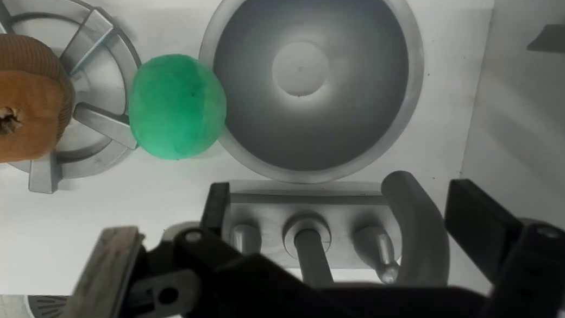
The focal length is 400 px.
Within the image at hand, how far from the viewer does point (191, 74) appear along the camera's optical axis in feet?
0.833

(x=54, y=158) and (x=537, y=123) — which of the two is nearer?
(x=537, y=123)

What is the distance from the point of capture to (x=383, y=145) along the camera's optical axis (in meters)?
0.327

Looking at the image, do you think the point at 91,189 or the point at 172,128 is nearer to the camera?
the point at 172,128

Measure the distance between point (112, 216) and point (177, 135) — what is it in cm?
13.4

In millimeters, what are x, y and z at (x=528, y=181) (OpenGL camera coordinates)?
(159, -14, -263)

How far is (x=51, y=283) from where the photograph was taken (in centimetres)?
36.2

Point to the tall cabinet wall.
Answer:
(546, 137)

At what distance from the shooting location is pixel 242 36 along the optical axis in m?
0.312

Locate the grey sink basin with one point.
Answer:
[412, 61]

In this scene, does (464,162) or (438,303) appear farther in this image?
(464,162)

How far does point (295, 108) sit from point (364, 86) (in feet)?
0.204

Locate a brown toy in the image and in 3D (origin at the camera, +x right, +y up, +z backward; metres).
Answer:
(2, 110), at (-0.157, 0.027, -0.219)

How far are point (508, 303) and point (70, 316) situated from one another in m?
0.089

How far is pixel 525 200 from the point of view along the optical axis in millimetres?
267

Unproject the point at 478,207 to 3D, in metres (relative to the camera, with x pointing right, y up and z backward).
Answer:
(0.068, -0.017, -0.141)

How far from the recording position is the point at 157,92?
0.248 meters

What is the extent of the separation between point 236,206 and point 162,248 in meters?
0.212

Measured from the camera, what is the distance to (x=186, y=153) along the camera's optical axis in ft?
0.891

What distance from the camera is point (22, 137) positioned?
23.5 centimetres

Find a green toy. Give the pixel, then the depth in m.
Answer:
(178, 106), 0.250 m
